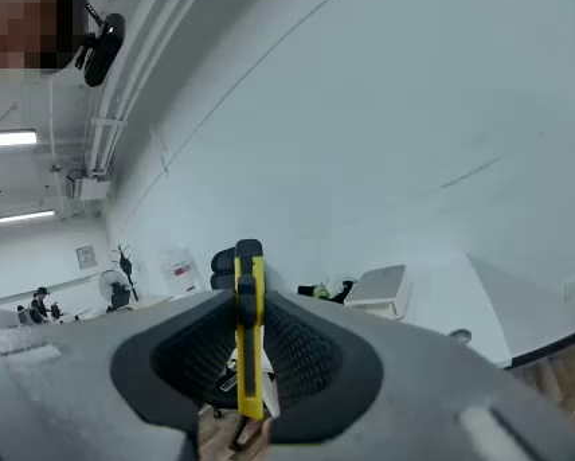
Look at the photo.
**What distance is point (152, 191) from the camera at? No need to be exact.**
78 in

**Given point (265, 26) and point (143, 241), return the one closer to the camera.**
point (265, 26)

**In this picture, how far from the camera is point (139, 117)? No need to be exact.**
71 in

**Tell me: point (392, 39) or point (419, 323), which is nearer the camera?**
point (392, 39)

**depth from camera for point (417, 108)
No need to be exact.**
29 in

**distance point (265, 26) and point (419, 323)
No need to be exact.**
74 in

